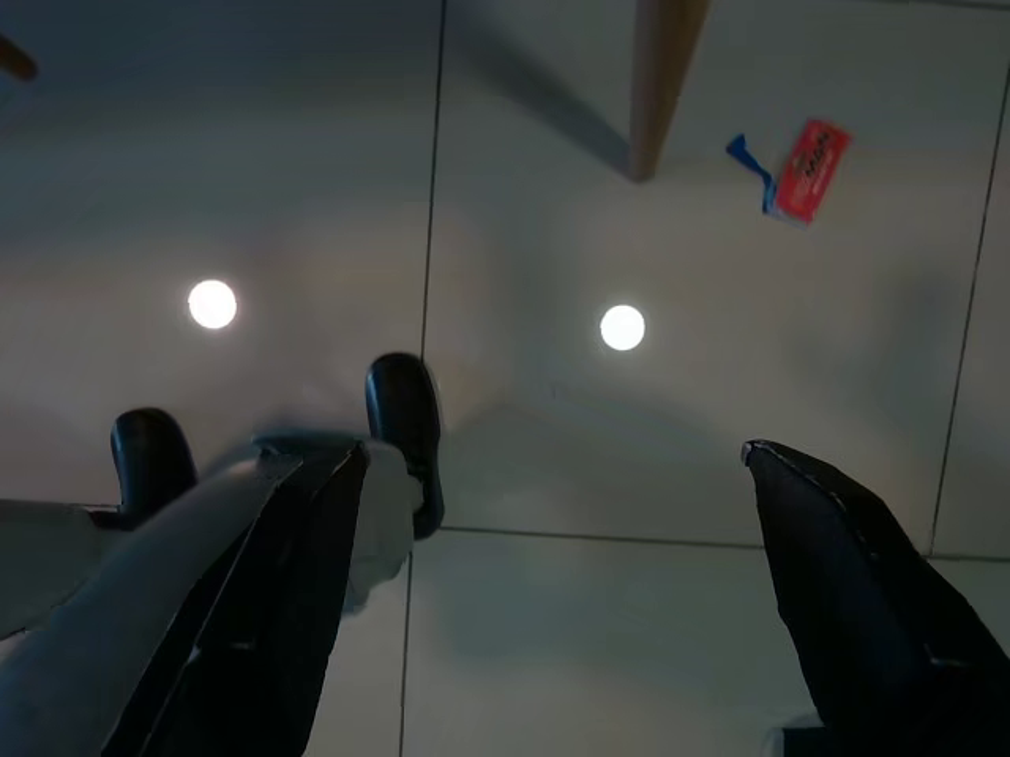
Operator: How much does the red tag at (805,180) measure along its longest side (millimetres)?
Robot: 97 mm
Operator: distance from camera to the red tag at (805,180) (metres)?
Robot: 0.644 m
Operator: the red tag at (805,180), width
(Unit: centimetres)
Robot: 4.7 cm
